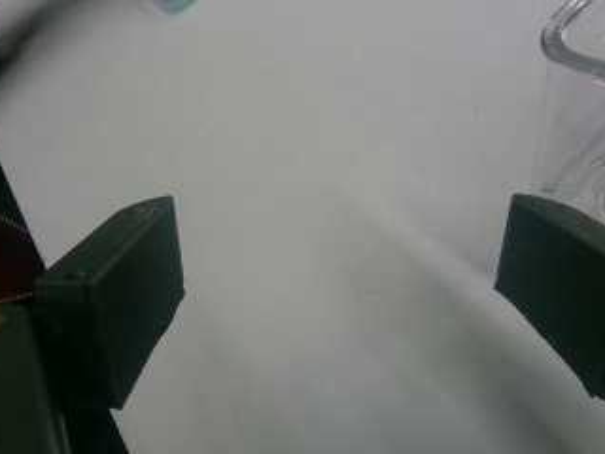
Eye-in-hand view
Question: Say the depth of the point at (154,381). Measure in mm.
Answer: About 161 mm.

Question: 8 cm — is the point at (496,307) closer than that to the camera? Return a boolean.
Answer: False

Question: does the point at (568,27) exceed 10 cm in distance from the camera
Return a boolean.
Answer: True

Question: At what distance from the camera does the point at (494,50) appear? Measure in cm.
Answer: About 17.8 cm.

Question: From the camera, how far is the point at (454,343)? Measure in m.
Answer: About 0.127 m.

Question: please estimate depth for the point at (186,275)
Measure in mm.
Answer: About 181 mm.

